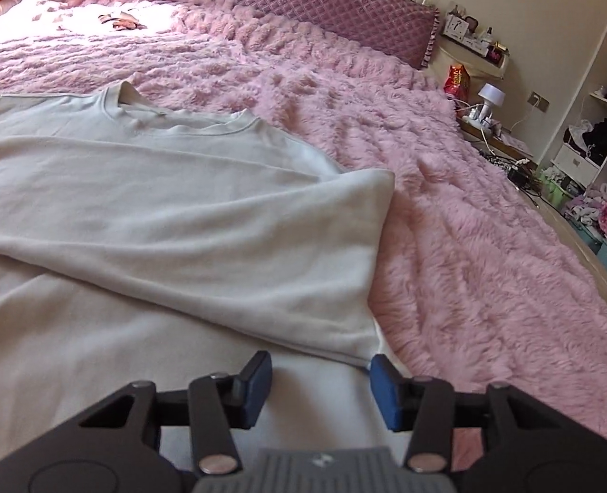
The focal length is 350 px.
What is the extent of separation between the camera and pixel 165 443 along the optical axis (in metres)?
0.104

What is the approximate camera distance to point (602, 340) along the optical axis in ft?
0.798

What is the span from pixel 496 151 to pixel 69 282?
1404mm

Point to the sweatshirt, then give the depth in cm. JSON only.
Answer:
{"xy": [137, 205], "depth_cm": 21.6}

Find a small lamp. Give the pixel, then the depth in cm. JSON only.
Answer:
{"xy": [489, 95], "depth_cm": 121.0}

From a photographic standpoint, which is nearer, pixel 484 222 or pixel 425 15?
pixel 484 222

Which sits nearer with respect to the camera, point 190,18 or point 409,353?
point 409,353

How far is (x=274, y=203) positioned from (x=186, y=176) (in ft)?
0.260

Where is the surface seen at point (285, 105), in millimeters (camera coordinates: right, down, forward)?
(-30, -225, 538)

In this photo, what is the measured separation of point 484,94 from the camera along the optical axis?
122.7 centimetres

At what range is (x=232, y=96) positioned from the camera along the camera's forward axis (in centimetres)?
49.6

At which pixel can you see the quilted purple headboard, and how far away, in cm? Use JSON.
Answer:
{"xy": [304, 0], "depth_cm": 154.3}

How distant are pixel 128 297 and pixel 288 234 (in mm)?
113

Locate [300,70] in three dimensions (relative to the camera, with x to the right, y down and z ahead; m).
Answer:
(-0.018, -0.596, 1.100)

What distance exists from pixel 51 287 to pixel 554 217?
1.199 metres

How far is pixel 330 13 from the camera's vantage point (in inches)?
61.66

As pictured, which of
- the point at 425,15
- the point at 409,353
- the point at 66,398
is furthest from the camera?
the point at 425,15

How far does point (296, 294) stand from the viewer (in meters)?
0.192

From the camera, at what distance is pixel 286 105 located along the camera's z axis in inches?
21.18

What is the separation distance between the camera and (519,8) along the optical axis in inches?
61.39
